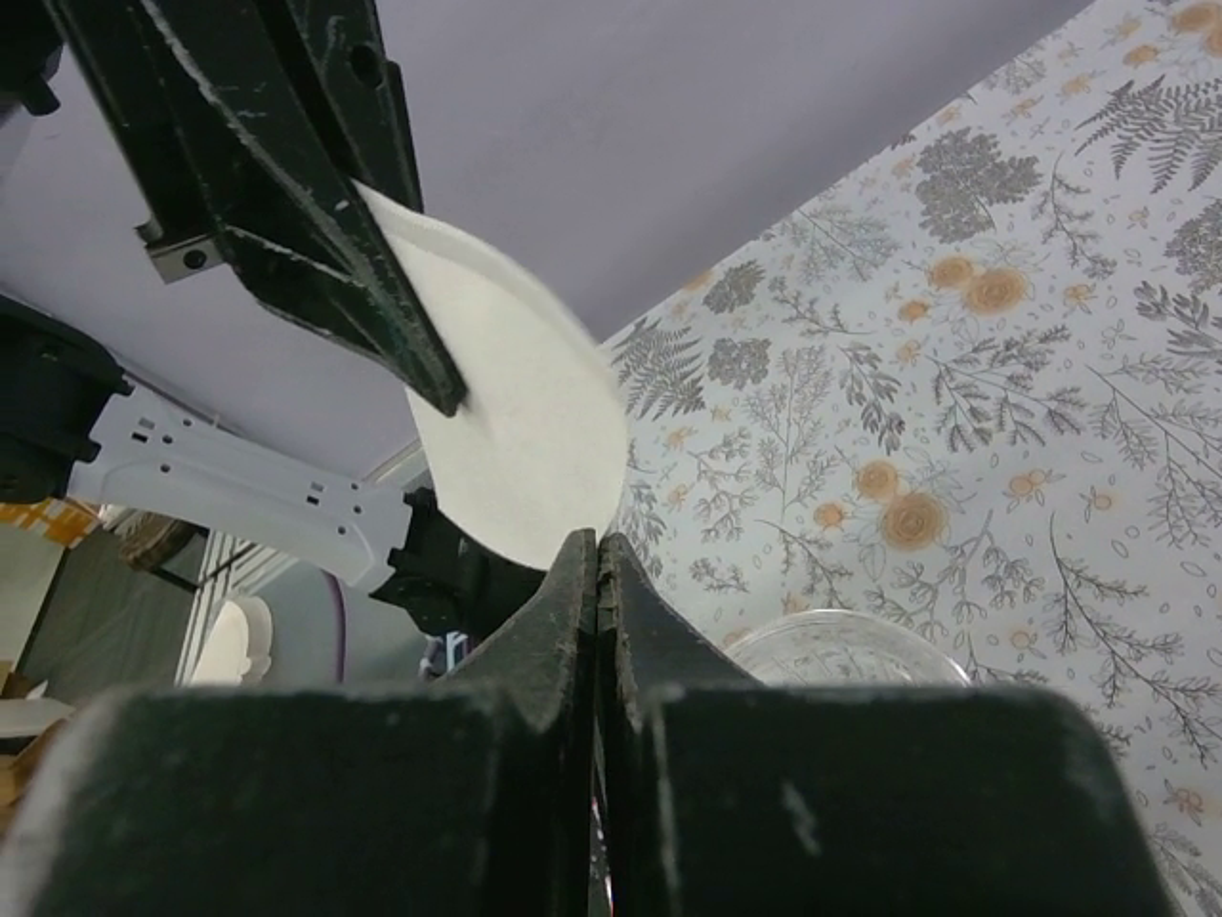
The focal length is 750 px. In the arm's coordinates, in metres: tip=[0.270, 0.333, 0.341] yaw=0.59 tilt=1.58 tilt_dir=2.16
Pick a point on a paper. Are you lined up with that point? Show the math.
Paper: at (527, 463)
Where the gripper would land if lowered vertically: (969, 854)
Offset right in the picture ≈ -0.022 m
Offset up in the picture ≈ 0.035 m
Picture right, in the arm's axes = (cos(yaw), sin(yaw)) = (cos(0.59), sin(0.59)) = (0.831, 0.556)
Picture up, in the arm's axes = (-sin(yaw), cos(yaw)) = (-0.556, 0.831)
Move = offset right * picture right + offset up * picture up = -0.022 * (0.831, 0.556) + 0.035 * (-0.556, 0.831) = (-0.038, 0.017) m
Target = tip + move = (0.270, 0.333) + (-0.038, 0.017) = (0.232, 0.350) m
Length of the move = sqrt((-0.038)^2 + 0.017^2) = 0.042 m
Lined up (within 0.02 m)? 0.042 >= 0.02, so no
